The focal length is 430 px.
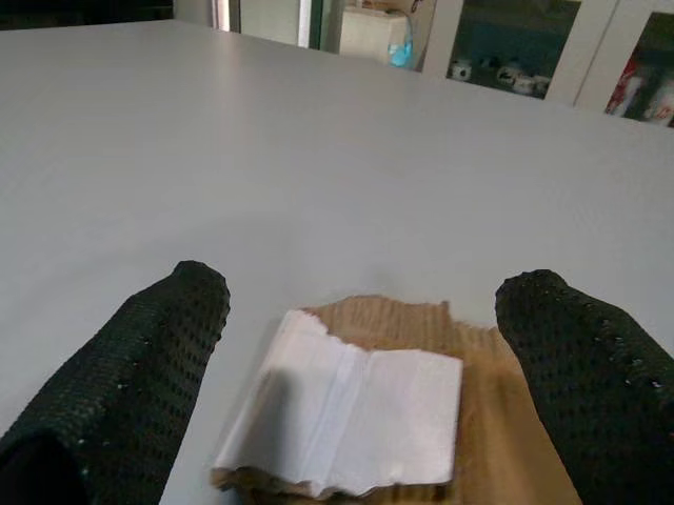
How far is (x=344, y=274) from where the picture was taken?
187 millimetres

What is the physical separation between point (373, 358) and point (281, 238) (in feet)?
0.272

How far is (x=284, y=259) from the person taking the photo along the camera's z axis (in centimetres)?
19.1

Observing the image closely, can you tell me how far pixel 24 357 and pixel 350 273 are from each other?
0.119m

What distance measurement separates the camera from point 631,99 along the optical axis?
3.009 feet

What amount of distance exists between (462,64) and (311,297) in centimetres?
96.7

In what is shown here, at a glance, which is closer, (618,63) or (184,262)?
(184,262)

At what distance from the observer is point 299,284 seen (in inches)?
7.01

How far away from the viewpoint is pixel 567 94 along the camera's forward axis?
3.095 feet

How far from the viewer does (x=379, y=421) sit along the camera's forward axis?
12.5cm

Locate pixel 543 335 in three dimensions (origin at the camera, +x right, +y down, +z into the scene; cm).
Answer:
(4.1, 1.7, 8.5)

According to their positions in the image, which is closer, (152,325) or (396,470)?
(152,325)

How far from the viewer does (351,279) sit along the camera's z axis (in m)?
0.185

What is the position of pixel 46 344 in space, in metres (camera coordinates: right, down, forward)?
(-0.094, 0.031, 0.139)

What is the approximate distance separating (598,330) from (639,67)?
108.1 cm

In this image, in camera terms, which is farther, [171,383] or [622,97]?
[622,97]

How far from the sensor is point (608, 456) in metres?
0.067

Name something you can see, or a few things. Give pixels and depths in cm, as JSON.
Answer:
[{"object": "small cardboard scrap", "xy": [369, 416], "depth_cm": 12.7}]
